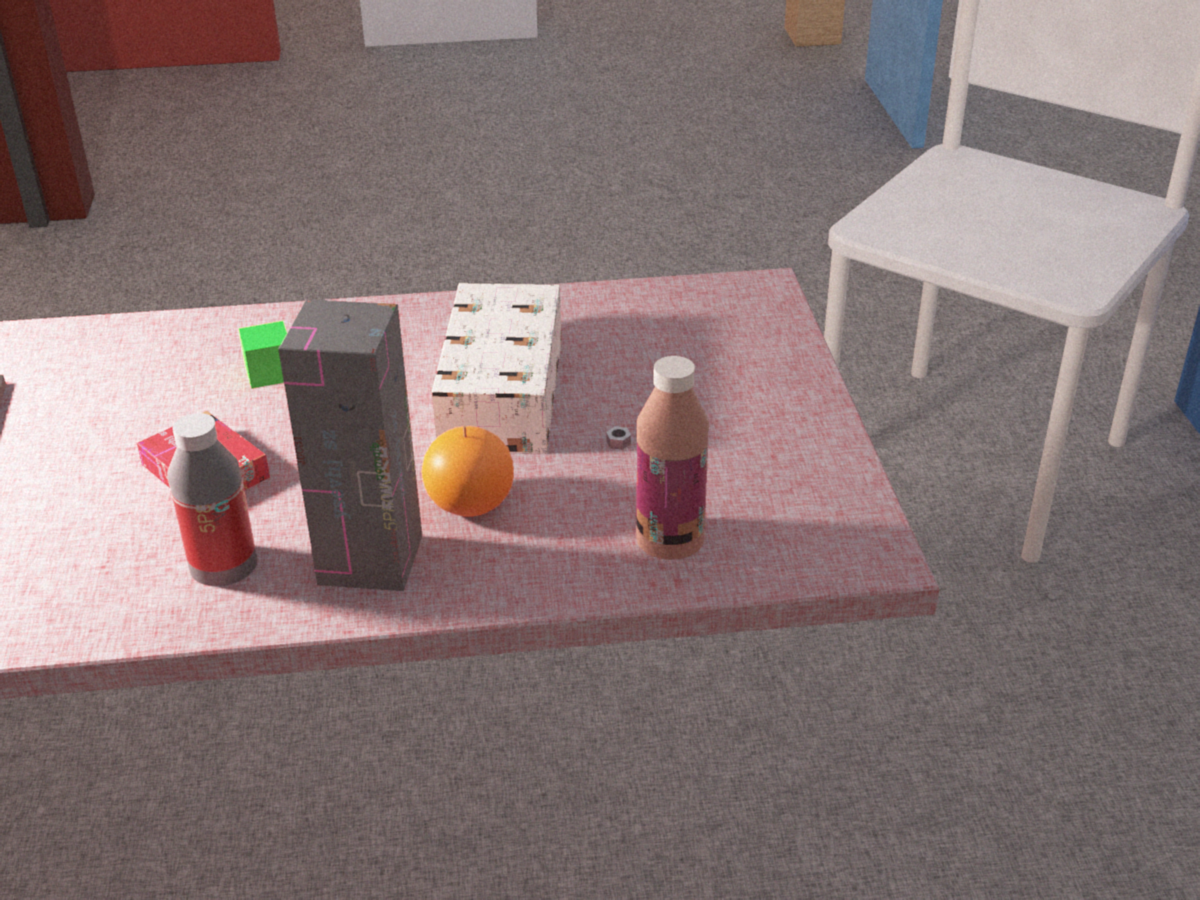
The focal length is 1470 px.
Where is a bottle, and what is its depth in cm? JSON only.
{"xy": [210, 504], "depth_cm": 109.1}
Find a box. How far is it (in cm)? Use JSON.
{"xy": [353, 442], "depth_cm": 104.9}
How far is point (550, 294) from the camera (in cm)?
136.9
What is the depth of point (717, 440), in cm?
128.6
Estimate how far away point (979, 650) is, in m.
2.16
